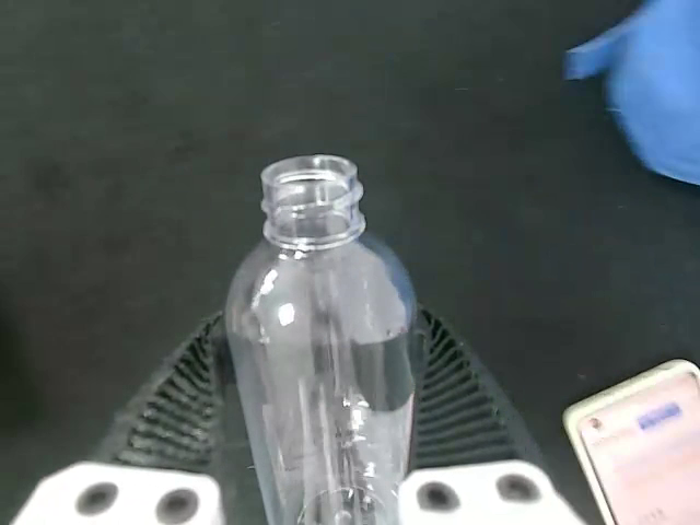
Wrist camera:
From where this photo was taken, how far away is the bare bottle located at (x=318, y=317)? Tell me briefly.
Measured from the camera, the bare bottle located at (x=318, y=317) is 11.2 centimeters away.
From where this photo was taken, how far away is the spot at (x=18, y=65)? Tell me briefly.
Measured from the camera, the spot at (x=18, y=65) is 24.9 centimeters away.
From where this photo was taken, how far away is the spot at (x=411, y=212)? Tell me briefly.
Measured from the camera, the spot at (x=411, y=212) is 25.6 centimeters away.
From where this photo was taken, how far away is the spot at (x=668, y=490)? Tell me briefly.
Measured from the camera, the spot at (x=668, y=490) is 25.6 centimeters away.
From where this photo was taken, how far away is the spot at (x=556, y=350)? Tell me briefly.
Measured from the camera, the spot at (x=556, y=350) is 25.9 centimeters away.
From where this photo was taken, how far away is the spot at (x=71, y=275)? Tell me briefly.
Measured from the camera, the spot at (x=71, y=275) is 25.1 centimeters away.
